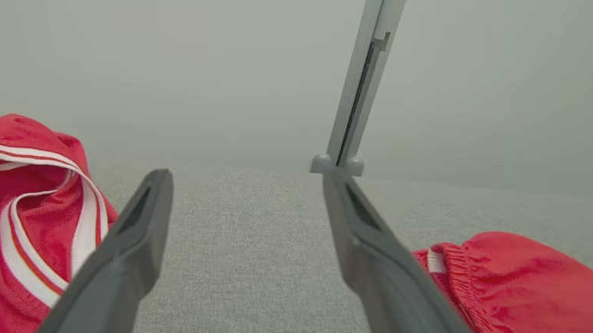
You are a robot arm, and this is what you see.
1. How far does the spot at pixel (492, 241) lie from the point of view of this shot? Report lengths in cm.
Around 30.3 cm
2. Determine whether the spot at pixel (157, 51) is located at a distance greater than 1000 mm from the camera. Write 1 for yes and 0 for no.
0
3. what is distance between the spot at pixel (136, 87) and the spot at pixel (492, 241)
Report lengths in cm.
Around 59.9 cm
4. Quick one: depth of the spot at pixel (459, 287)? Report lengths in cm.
Around 26.1 cm
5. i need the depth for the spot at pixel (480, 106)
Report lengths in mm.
Around 790 mm
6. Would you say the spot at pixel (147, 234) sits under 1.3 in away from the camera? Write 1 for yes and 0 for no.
0
